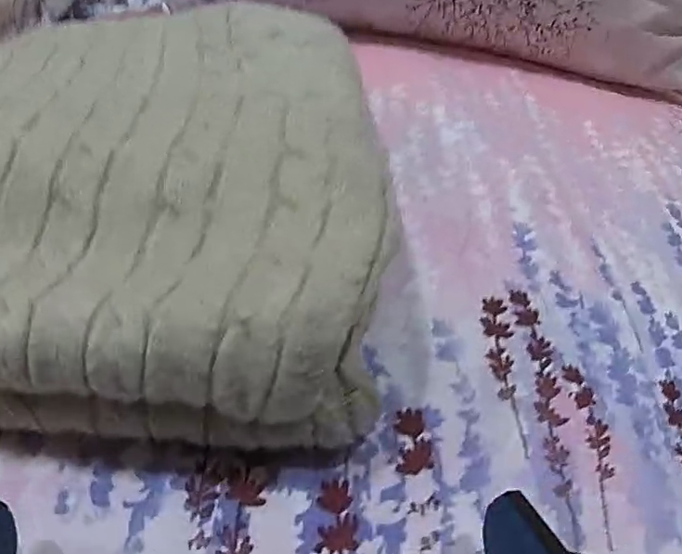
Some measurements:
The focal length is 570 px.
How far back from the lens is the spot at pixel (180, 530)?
10.9 centimetres.
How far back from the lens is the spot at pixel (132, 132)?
14.2 centimetres.
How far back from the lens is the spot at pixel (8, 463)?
11.4 centimetres.
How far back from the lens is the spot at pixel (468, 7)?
30.3 centimetres.
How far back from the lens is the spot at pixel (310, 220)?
12.2 centimetres.
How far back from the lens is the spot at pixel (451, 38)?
32.4 centimetres.
